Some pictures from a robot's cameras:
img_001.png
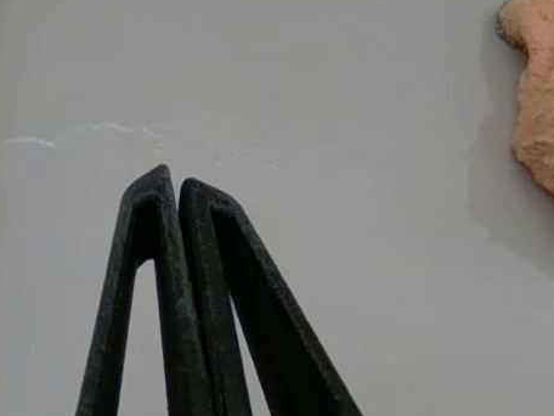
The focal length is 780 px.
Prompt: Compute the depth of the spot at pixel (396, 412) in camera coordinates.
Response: 23.9 centimeters

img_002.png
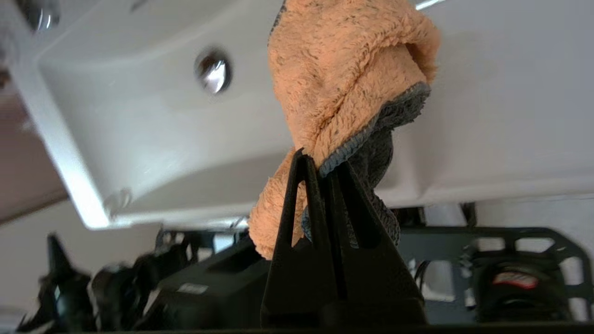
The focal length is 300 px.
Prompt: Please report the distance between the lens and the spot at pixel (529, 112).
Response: 27.2 centimeters

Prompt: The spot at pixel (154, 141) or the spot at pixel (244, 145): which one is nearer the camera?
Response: the spot at pixel (244, 145)

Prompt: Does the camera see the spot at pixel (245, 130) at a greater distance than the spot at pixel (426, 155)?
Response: yes

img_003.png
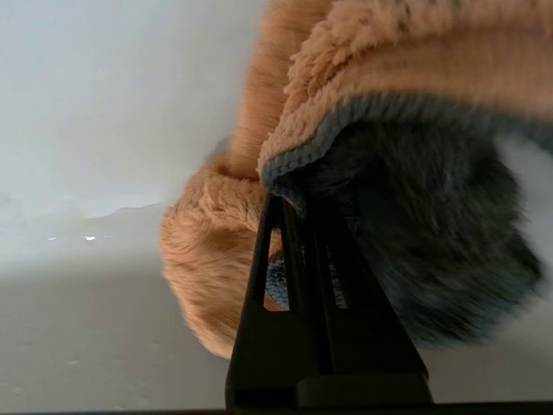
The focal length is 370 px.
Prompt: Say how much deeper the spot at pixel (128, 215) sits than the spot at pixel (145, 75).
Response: 2.2 centimeters

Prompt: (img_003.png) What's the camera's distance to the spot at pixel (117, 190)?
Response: 15.4 centimeters

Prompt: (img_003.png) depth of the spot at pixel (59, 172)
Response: 15.2 centimeters

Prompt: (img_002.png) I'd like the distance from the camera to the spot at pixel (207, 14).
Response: 42.6 centimeters

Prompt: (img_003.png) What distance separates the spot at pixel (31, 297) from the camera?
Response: 16.8 centimeters

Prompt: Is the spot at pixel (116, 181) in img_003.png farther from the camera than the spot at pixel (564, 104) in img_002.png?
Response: no

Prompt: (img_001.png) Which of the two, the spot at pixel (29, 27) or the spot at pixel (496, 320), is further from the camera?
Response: the spot at pixel (29, 27)

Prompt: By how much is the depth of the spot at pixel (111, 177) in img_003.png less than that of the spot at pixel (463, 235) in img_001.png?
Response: 13.0 centimeters

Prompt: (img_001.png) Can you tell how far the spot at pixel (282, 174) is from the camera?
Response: 28.6 centimeters

